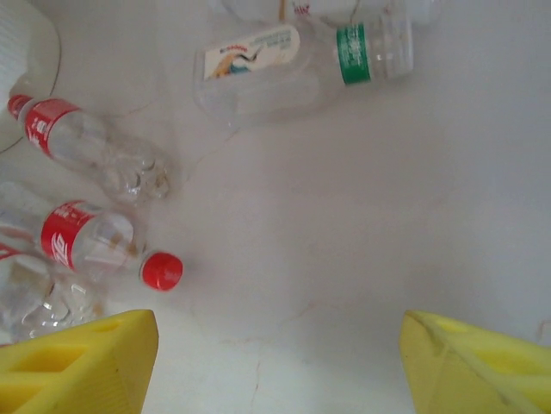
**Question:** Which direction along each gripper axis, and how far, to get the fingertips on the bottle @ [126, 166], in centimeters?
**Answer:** Left by 12.9 centimetres / down by 2.6 centimetres / forward by 20.4 centimetres

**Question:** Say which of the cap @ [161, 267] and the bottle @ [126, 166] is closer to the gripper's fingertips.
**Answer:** The cap

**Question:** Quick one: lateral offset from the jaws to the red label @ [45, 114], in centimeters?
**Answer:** Left by 23.1 centimetres

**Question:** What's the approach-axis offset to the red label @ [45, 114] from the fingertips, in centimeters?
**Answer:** 26.7 centimetres

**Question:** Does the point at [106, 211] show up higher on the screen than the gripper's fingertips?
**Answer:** Yes

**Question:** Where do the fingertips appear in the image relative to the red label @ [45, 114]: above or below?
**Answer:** Below

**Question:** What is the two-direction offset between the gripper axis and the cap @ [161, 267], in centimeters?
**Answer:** Left by 9.0 centimetres / down by 8.8 centimetres

